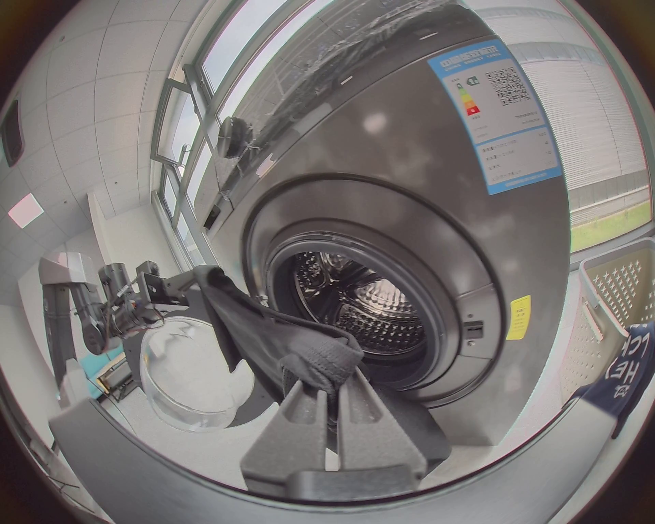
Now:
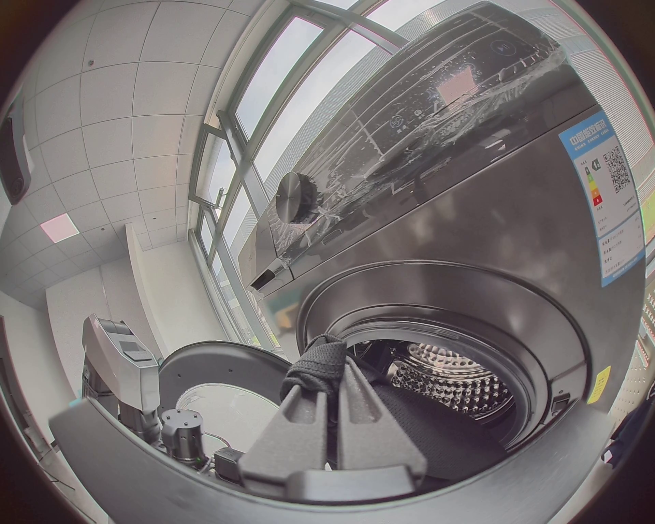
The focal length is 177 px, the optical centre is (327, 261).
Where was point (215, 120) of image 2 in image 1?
[180, 74]
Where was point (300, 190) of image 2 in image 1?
[232, 130]
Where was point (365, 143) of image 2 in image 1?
[274, 88]
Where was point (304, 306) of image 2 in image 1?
[243, 235]
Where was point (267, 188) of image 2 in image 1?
hidden
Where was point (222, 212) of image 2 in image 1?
[185, 169]
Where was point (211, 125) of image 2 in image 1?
[175, 80]
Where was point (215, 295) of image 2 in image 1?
[182, 258]
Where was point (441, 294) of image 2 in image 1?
[334, 204]
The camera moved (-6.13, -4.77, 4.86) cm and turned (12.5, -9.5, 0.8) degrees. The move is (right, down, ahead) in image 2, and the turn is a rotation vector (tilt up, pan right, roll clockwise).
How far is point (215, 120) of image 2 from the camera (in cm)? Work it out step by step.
Same point in image 1: (180, 74)
Lens distortion: too large to triangulate
Depth ≈ 153.9 cm
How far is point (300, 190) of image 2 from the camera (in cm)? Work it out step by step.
Same point in image 1: (232, 130)
Lens distortion: too large to triangulate
Depth ≈ 17.3 cm
